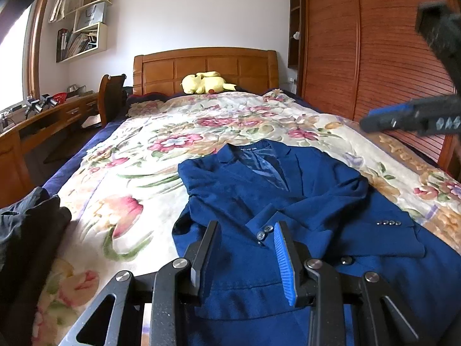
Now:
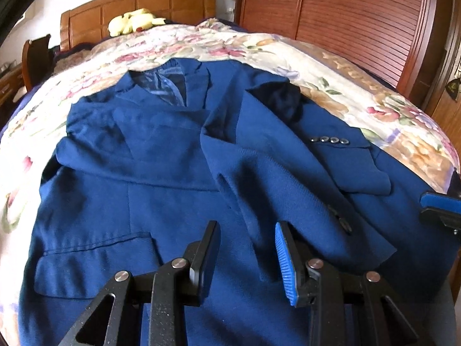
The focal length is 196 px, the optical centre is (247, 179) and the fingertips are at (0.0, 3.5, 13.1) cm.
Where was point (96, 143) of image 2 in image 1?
[229, 212]
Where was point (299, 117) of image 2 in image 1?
[368, 206]
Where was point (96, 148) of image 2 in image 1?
[231, 216]
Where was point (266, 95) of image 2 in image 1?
[344, 187]
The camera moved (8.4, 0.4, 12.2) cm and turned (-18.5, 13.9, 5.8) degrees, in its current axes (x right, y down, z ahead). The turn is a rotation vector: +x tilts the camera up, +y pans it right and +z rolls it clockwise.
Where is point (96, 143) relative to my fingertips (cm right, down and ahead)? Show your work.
Same point in image 1: (229, 212)
Lens distortion: too large to triangulate
Depth ≈ 19.1 cm
Right of the camera ≈ -19.3 cm
Down from the camera ≈ -4.6 cm
Offset = (right, down, depth) − fingertips = (-19.3, -4.6, 19.1) − (0.0, 3.5, 13.1) = (-19.3, -8.1, 6.0) cm
If I closed now, would that point be between the fingertips? no
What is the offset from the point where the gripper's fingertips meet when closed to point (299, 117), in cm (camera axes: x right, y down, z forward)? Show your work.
Same point in image 1: (368, 206)
Lens distortion: too large to triangulate
Depth ≈ 27.6 cm
Right of the camera ≈ 7.8 cm
Down from the camera ≈ -9.3 cm
Offset = (right, down, depth) − fingertips = (7.8, -9.3, 27.6) − (0.0, 3.5, 13.1) = (7.8, -12.8, 14.5) cm
If I closed now, would that point be between the fingertips? no
